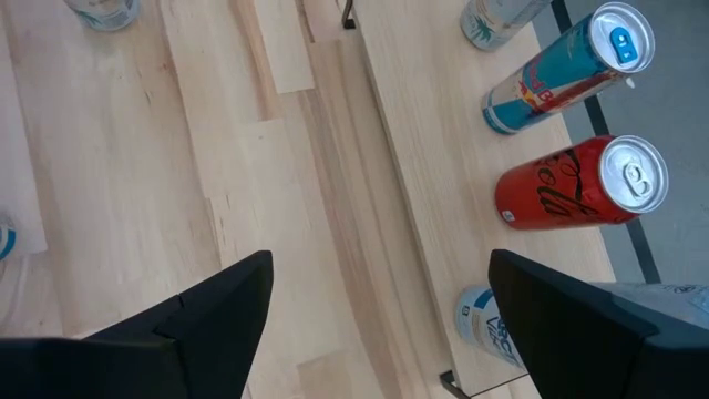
true width of the red can at (596, 183) = 59 mm.
true width of the blue can at (602, 51) = 49 mm.
sensor-to-white canned beverage at (479, 320) distance = 292 mm.
farther from lens, the blue can at (602, 51) or the white can at (493, 18) = The white can.
measured depth of the red can at (596, 183) = 241 mm.
